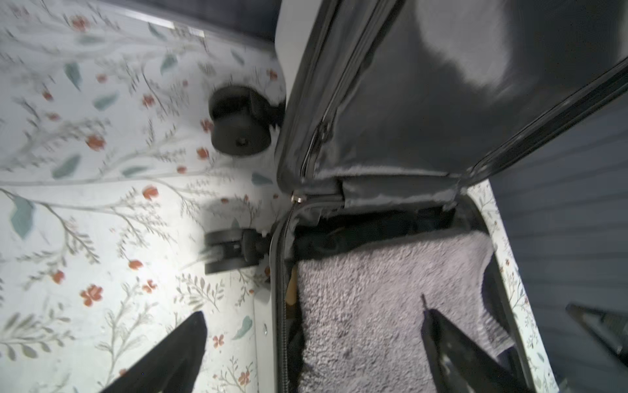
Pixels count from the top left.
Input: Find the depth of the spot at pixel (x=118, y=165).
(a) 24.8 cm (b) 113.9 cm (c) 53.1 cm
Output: (a)
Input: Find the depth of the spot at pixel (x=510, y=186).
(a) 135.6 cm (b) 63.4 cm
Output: (b)
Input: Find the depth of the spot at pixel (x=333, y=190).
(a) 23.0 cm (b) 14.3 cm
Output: (a)
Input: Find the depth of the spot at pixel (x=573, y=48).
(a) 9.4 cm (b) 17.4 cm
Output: (b)
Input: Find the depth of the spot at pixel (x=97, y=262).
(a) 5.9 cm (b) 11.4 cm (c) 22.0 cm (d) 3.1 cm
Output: (c)
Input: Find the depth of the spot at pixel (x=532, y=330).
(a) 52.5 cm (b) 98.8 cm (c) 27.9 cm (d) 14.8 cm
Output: (a)
